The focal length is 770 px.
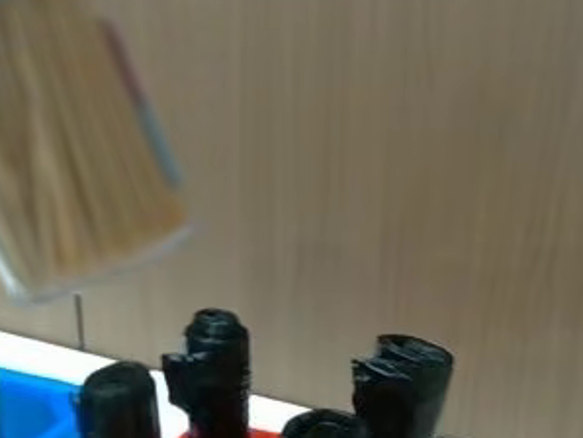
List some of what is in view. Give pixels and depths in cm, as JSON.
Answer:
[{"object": "held jar", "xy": [40, 131], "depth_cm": 16.2}]

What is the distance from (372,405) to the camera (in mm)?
414

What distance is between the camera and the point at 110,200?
0.551ft

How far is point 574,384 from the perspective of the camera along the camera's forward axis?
568mm

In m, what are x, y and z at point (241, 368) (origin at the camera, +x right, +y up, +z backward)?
(-0.029, -0.089, -0.456)

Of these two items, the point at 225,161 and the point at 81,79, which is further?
the point at 225,161

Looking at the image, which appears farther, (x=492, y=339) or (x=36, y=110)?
(x=492, y=339)

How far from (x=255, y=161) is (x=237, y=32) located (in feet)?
0.330

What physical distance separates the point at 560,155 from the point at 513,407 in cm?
20.4

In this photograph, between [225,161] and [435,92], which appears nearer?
[435,92]

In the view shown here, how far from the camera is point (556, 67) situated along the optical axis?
20.72 inches

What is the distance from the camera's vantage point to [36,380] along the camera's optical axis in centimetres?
57.0

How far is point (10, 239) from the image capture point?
16.5 centimetres

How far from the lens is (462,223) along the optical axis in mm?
579

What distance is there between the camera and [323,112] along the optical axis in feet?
1.997

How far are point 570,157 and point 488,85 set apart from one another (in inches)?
3.03

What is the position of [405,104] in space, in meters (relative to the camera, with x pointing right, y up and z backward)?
(0.085, 0.084, -0.579)

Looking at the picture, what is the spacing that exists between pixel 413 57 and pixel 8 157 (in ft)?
1.460
